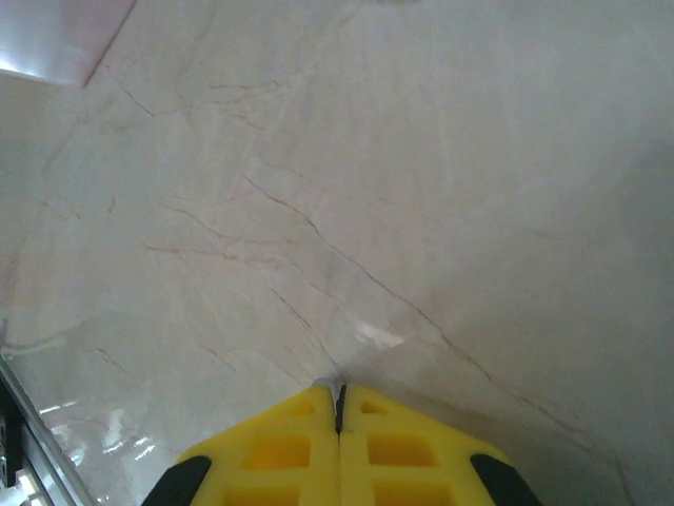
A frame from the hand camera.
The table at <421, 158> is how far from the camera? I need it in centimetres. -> 8.3 cm
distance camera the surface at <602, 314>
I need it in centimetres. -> 6.5 cm
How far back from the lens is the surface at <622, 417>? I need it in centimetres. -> 6.4 cm
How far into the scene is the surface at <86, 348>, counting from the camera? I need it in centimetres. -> 21.4 cm
